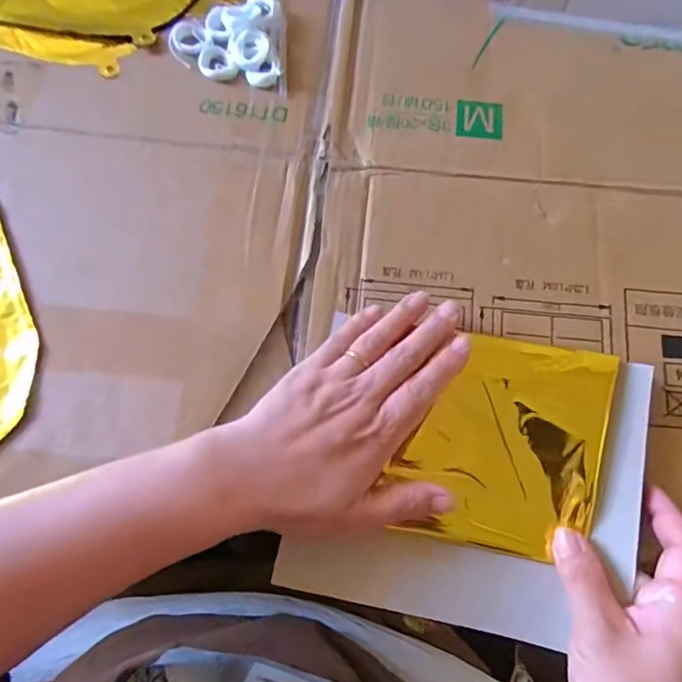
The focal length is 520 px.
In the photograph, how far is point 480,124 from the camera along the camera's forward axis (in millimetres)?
384

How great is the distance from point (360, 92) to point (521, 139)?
0.406 feet

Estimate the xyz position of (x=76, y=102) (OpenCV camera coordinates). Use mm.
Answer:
(-197, -177, 405)

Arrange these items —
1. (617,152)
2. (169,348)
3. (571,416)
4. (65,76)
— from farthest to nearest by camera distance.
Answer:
1. (65,76)
2. (617,152)
3. (169,348)
4. (571,416)

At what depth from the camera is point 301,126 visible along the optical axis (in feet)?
1.274

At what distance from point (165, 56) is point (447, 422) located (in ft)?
1.137

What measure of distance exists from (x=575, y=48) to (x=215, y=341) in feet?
1.170

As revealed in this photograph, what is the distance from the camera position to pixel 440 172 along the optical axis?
0.371m

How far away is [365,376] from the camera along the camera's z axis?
0.287m

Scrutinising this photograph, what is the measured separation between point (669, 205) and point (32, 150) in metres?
0.448

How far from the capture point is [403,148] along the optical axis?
1.241 feet

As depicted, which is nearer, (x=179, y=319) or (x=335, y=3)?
(x=179, y=319)

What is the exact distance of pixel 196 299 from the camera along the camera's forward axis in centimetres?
34.6

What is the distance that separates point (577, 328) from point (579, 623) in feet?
0.565

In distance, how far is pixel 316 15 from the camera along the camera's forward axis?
17.04 inches

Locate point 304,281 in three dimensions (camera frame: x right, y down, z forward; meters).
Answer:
(-0.024, -0.039, 0.346)

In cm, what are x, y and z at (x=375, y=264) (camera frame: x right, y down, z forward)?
(2.3, -5.1, 34.8)

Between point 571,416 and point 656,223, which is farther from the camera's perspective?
point 656,223

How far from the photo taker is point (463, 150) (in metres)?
0.377

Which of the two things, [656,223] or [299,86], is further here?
[299,86]

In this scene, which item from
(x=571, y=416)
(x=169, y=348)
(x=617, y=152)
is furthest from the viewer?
(x=617, y=152)

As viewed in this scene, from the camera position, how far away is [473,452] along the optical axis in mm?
299

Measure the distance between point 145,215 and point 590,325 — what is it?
0.995ft
